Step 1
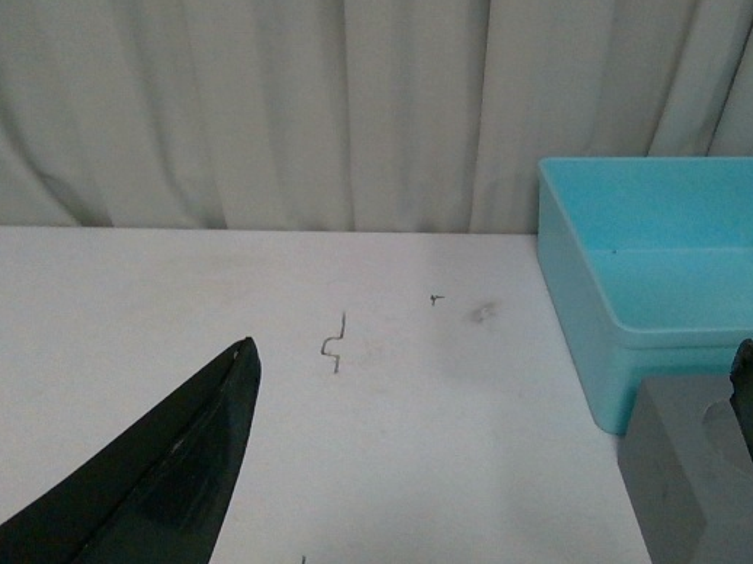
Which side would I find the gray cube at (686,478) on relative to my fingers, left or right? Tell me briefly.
Confirmed: right.
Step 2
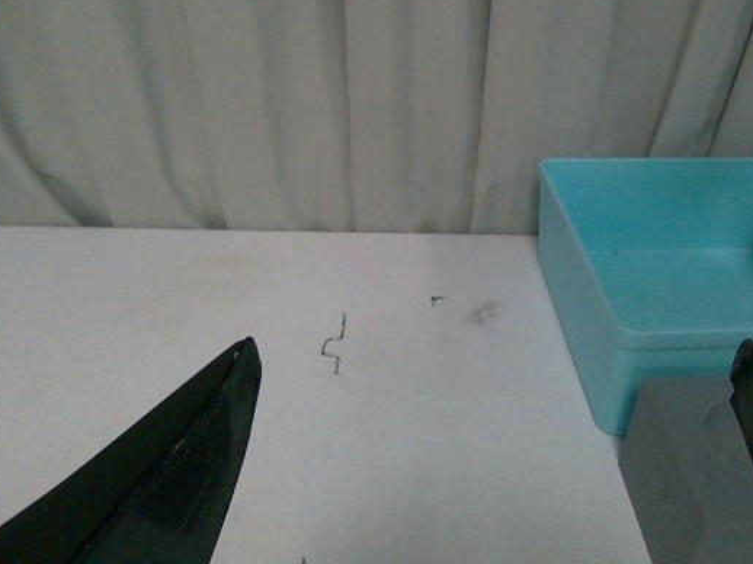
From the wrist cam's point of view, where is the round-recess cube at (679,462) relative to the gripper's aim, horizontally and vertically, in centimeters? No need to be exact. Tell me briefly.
About 12 centimeters to the right and 18 centimeters down.
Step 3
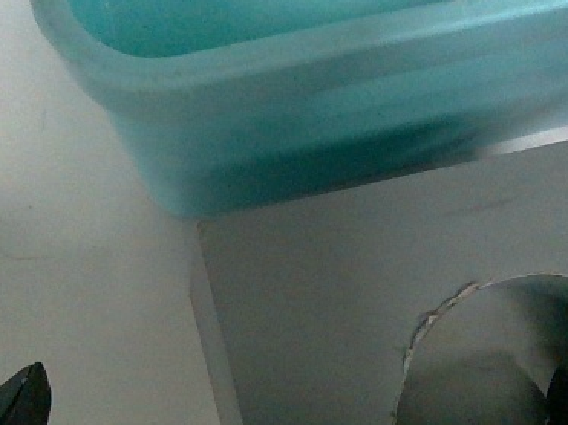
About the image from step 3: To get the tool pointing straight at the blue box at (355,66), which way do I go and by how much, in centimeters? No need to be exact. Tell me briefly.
1 centimeter to the right and 5 centimeters up, roughly.
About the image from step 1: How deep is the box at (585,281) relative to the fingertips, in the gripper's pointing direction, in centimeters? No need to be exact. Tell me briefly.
26 centimeters in the pointing direction.
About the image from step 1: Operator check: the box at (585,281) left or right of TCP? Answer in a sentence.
That's right.
